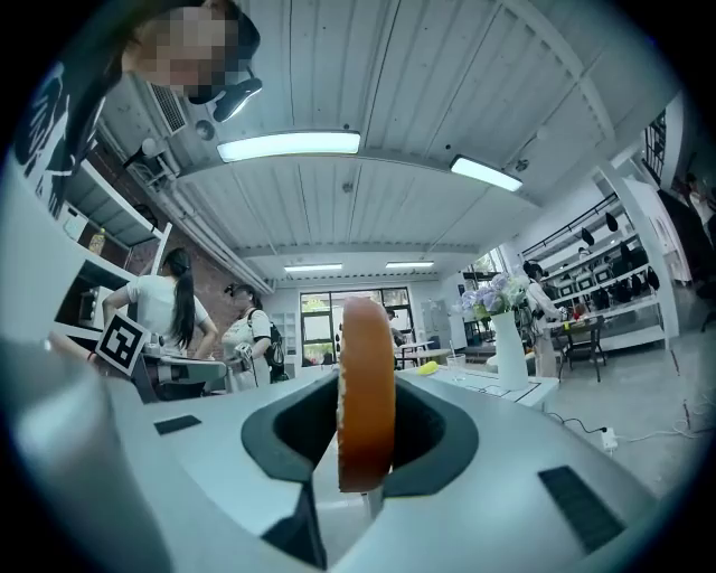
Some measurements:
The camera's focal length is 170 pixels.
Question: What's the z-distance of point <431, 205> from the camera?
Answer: 249.0 cm

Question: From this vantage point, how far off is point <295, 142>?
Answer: 108.9 cm

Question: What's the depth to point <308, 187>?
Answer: 198.2 cm

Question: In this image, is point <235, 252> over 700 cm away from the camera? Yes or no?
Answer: no

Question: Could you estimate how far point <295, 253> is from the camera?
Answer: 316.1 cm

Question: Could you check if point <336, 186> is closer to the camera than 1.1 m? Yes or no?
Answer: no

